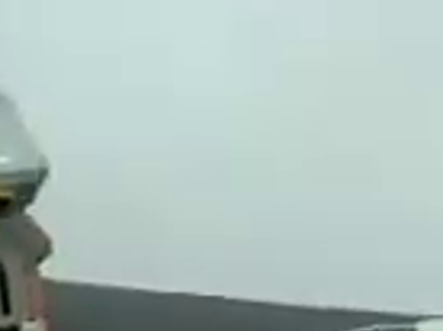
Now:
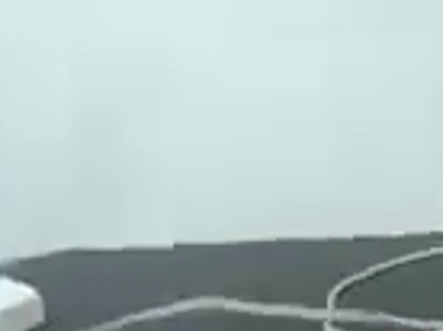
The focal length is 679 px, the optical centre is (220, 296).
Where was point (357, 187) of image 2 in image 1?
[315, 265]
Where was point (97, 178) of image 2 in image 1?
[73, 217]
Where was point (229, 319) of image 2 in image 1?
out of view
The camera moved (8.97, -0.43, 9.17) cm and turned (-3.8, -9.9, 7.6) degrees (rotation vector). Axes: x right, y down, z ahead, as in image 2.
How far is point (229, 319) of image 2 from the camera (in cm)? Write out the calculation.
In image 1: out of view, so can't triangulate
Estimated depth ≈ 43.1 cm
